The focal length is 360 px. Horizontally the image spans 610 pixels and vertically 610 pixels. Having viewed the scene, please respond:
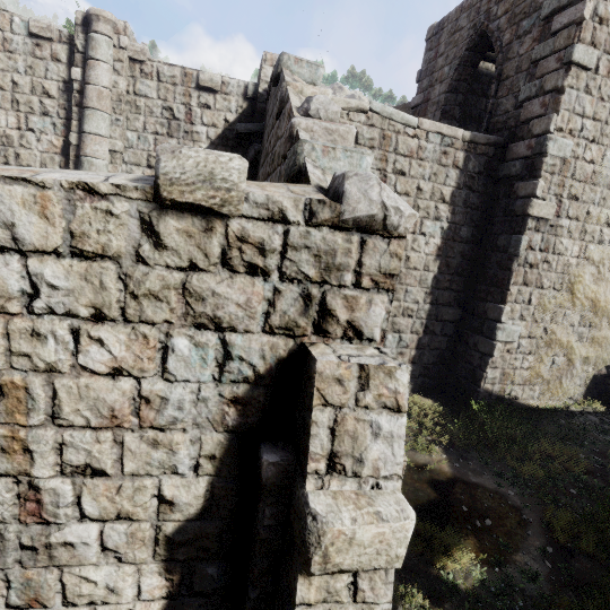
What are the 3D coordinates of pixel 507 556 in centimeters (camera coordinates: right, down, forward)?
(315, 393, 550)

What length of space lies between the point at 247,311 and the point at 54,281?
1.47 metres

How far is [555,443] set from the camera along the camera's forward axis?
26.2ft

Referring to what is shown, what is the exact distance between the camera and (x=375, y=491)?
8.97 ft

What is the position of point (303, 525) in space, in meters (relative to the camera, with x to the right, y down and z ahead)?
(-0.02, 1.61, 2.54)

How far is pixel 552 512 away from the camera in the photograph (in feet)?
20.5

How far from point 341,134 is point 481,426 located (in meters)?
7.07

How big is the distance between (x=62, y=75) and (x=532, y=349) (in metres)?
14.6

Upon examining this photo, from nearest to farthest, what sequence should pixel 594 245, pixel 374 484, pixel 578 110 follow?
pixel 374 484, pixel 578 110, pixel 594 245

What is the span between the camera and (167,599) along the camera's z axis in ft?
11.2

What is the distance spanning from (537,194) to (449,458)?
237 inches

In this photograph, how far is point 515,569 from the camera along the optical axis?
5301mm

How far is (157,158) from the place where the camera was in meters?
2.64

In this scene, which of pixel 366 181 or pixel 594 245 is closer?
pixel 366 181

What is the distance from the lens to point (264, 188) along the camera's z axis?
10.3 feet

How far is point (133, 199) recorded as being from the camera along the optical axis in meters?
2.71

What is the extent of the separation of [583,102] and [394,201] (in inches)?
316

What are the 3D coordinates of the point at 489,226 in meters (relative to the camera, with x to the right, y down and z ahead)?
(4.63, -1.94, 9.38)

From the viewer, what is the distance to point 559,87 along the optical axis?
805 centimetres

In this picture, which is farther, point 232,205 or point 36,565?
point 36,565

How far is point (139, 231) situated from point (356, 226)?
5.65 ft

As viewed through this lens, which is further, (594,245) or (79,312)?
(594,245)

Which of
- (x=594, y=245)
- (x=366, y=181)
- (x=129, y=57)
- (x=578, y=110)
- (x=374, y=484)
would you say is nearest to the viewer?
(x=374, y=484)
